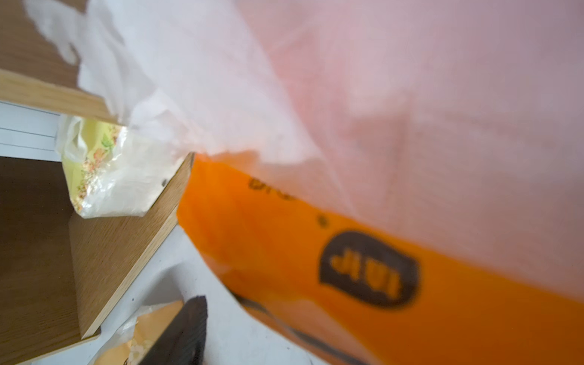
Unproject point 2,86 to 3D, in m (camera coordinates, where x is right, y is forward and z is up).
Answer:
(-0.084, 0.064, 0.026)

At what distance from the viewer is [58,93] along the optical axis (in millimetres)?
69

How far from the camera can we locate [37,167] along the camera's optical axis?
343 mm

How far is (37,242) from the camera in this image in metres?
0.296

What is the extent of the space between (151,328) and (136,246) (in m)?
0.069

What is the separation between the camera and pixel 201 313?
90mm

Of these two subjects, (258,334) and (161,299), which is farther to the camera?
(161,299)

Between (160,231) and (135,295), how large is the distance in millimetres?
105

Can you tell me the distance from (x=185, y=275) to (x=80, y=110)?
158mm

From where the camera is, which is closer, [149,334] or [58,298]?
[149,334]

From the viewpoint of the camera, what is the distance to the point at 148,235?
0.197m

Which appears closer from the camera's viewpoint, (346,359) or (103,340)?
(346,359)

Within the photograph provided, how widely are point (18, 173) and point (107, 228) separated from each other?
0.703 feet

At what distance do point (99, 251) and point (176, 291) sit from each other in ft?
0.409

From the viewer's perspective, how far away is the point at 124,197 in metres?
0.164

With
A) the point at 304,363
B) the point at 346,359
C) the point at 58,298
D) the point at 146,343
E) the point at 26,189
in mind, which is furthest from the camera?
the point at 26,189

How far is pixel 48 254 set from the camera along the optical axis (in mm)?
296

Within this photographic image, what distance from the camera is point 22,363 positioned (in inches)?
9.35

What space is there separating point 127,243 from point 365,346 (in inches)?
9.02

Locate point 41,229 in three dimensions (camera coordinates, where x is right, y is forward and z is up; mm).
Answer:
(-331, 305, -58)

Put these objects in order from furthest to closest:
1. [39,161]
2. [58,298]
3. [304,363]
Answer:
1. [39,161]
2. [58,298]
3. [304,363]

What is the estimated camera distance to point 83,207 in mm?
155

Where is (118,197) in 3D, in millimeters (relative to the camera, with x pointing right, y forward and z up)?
(-118, 161, -9)
